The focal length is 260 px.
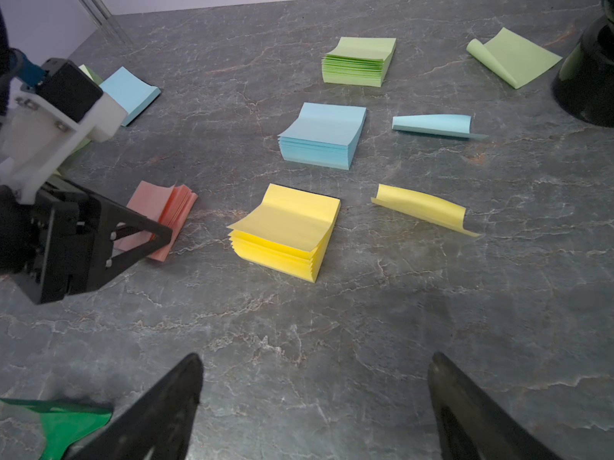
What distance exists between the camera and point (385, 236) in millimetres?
229

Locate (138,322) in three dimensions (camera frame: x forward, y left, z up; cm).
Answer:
(24.5, 15.6, -8.0)

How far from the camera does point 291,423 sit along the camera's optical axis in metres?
0.184

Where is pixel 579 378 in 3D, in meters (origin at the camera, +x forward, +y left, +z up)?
(0.160, -0.171, -0.087)

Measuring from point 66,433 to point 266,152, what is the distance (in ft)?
0.948

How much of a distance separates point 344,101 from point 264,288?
231 millimetres

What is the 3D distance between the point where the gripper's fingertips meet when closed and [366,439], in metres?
0.115

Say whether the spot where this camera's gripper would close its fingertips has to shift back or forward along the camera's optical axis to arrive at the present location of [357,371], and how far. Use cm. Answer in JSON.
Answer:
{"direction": "forward", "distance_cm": 9.2}

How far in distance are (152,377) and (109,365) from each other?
0.047 m

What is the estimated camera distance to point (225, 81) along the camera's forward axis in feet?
1.271

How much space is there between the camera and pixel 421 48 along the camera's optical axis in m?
0.327

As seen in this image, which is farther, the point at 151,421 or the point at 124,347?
the point at 124,347

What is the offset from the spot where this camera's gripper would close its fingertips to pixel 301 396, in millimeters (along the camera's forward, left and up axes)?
(93, 7, -64)

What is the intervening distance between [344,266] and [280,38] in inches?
14.66

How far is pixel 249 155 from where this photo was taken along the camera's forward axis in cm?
31.0

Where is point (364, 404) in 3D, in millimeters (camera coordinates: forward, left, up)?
(179, -40, -112)

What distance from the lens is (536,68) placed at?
27.1cm

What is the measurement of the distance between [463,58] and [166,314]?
0.420 m

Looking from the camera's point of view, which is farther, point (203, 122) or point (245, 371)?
point (203, 122)

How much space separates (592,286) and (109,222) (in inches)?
13.92

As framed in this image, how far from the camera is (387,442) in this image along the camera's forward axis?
168 millimetres

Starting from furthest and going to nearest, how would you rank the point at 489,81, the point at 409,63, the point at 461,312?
1. the point at 409,63
2. the point at 489,81
3. the point at 461,312

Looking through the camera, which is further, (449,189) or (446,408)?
(449,189)

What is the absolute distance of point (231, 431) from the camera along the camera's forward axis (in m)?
0.190

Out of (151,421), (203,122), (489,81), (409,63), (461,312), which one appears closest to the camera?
(151,421)

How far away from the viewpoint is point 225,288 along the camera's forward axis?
9.46 inches

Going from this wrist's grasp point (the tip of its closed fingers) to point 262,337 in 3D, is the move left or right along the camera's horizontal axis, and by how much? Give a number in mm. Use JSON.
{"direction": "left", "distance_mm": 39}
